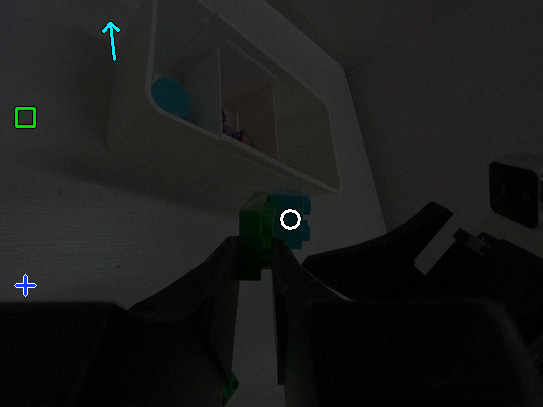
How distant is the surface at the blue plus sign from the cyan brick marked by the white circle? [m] I'd say 0.182 meters.
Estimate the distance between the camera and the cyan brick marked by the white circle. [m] Roughly 0.190 meters from the viewpoint.
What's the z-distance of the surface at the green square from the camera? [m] 0.247 meters, roughly.
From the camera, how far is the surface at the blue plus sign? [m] 0.218 meters from the camera.
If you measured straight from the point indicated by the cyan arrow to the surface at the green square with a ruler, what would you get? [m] The distance is about 0.147 meters.
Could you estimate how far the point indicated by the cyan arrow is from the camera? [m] Roughly 0.331 meters from the viewpoint.
